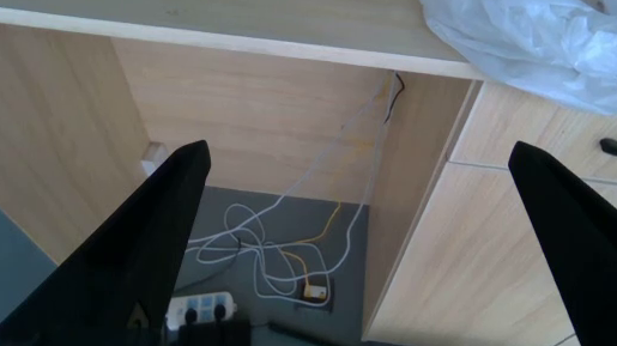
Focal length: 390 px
Depth-wise, pixel [125, 59] exceeds pixel [603, 133] by fifty-nine centimetres.
In this image, pixel [362, 225] is behind pixel [418, 247] by roughly sixty-seven centimetres.
The range from the camera to pixel [255, 96] is one hundred seven centimetres.
Depth comparison of pixel [515, 255] and pixel [548, 44]: the farther is pixel [515, 255].
The bag seen at [544, 18] lies at roughly thirty-two centimetres from the camera.
